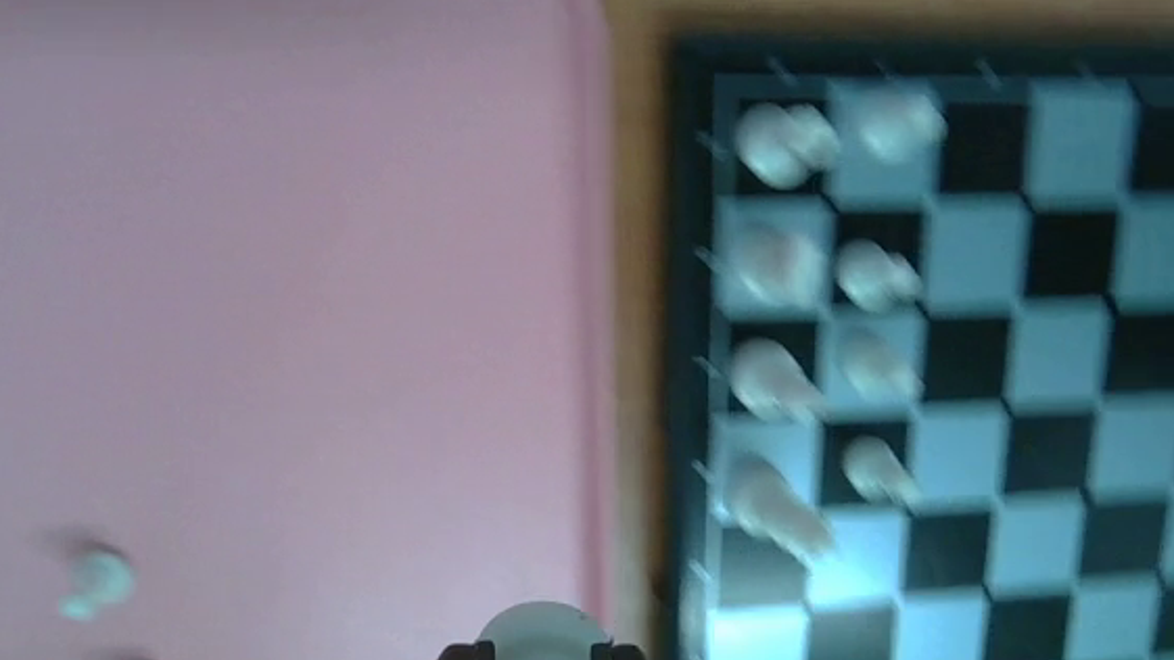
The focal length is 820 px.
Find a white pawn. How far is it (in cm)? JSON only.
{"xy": [99, 573], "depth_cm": 24.2}
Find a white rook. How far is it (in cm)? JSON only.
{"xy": [544, 640], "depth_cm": 10.7}
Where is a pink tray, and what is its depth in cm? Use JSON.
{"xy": [247, 243], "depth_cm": 23.0}
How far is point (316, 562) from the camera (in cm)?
25.1
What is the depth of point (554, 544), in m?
0.260
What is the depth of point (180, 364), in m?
0.234
